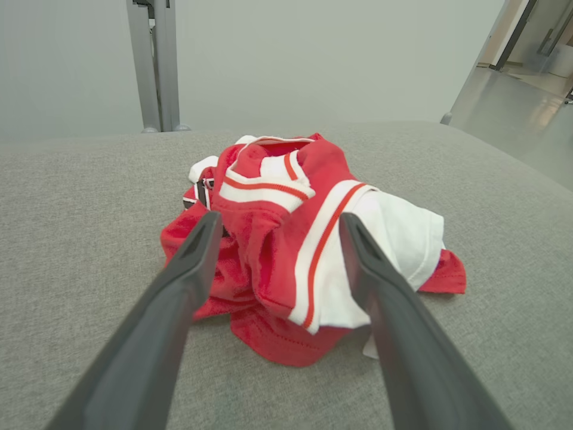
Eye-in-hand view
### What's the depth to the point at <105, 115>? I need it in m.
Looks like 0.546 metres.

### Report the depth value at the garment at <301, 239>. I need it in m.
The camera is 0.149 metres from the garment at <301, 239>.

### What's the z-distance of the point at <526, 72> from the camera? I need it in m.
It's roughly 3.748 metres from the lens.

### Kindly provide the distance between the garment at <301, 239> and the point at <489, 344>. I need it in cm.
They're about 15.8 centimetres apart.

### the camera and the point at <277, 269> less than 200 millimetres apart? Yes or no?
yes

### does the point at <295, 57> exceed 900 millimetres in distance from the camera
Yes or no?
no

